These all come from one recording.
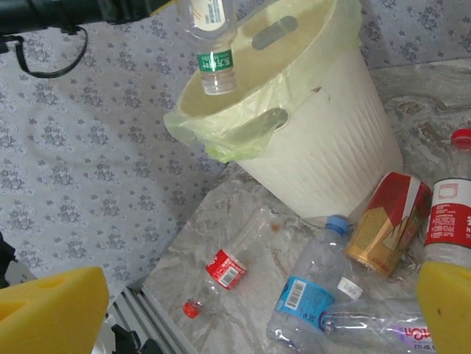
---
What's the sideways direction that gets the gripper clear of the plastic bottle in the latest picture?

left

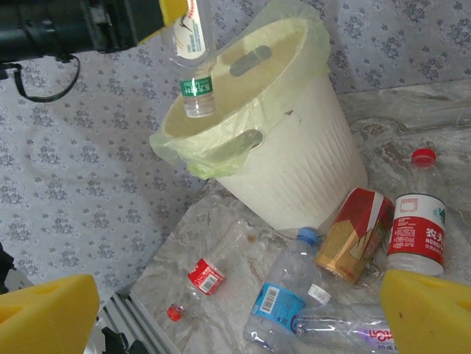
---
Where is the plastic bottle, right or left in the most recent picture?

right

